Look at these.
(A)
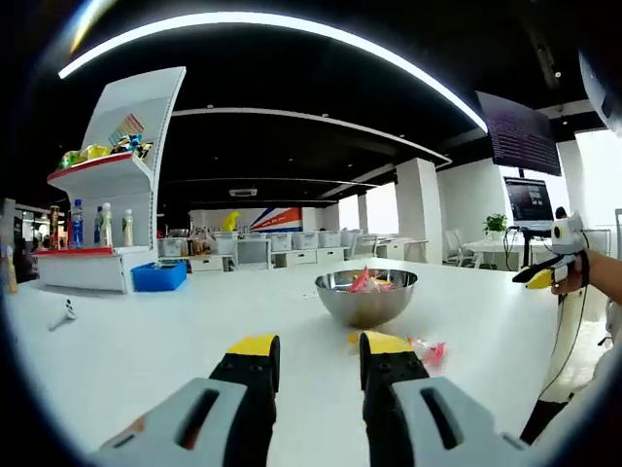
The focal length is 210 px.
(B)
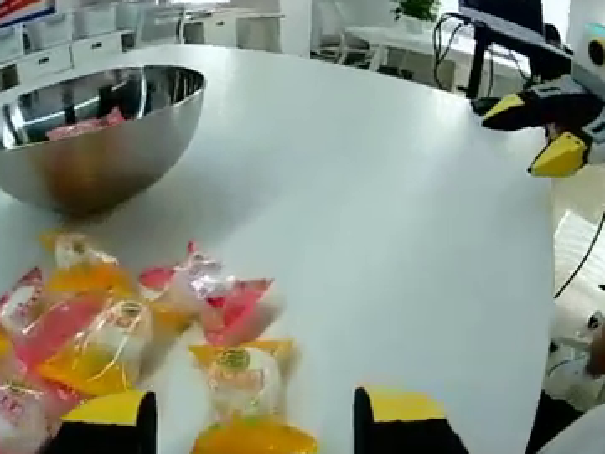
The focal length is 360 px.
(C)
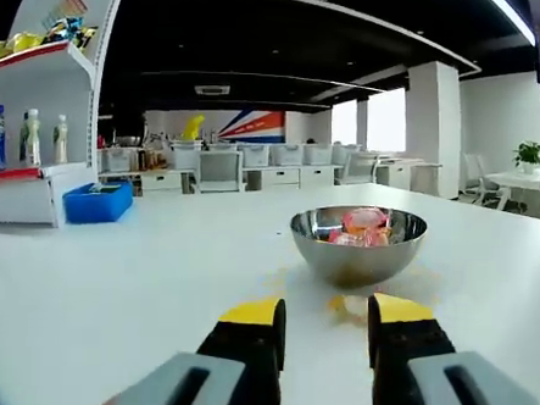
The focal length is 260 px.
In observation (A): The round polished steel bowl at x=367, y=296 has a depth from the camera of 0.29 metres.
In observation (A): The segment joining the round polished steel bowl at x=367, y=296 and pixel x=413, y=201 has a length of 4.43 metres.
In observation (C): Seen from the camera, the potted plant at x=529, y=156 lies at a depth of 1.56 metres.
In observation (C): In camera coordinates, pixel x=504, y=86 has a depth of 2.82 metres.
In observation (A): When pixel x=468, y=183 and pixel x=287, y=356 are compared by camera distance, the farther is pixel x=468, y=183.
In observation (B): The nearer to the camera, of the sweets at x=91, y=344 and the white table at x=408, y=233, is the sweets.
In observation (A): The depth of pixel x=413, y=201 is 4.13 metres.
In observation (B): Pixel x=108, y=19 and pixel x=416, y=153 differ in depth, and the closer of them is pixel x=416, y=153.
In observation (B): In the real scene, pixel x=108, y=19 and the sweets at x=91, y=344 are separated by 2.66 metres, point to point.
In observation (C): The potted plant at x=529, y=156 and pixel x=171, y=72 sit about 5.93 metres from each other.
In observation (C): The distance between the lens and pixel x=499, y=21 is 1.66 metres.
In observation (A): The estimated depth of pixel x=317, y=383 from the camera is 0.20 metres.
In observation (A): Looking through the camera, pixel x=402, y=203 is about 4.45 metres away.
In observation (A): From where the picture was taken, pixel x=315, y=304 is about 0.50 metres away.
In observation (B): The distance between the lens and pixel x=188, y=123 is 0.22 metres.
